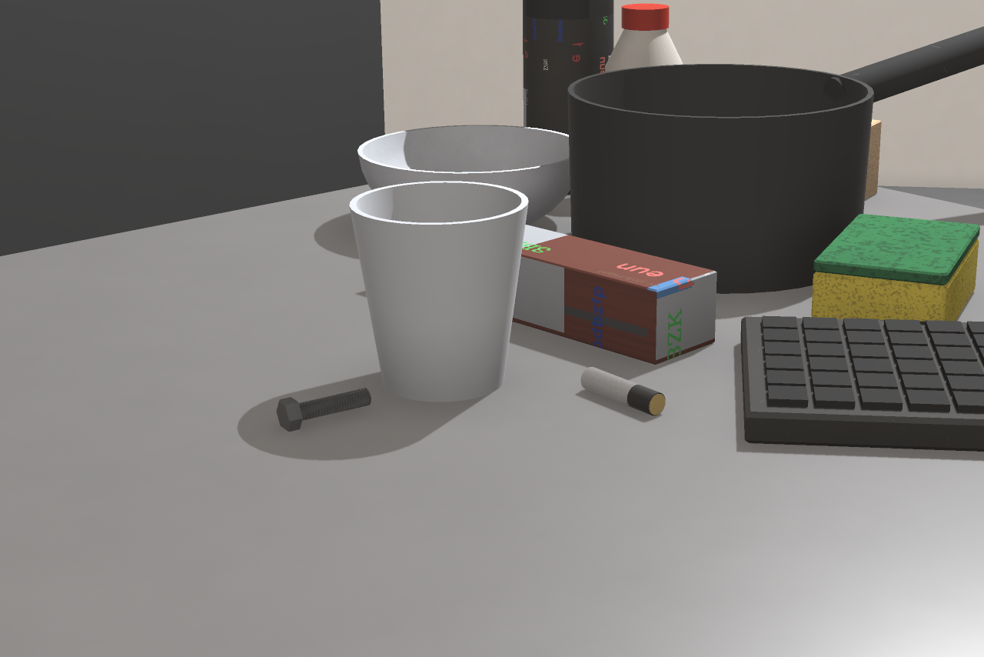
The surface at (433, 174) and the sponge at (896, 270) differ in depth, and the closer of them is the sponge at (896, 270).
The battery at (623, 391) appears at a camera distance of 71.3cm.
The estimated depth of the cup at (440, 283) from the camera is 70.0cm.
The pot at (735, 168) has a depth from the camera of 84.9cm.
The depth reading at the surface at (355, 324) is 83.2cm.
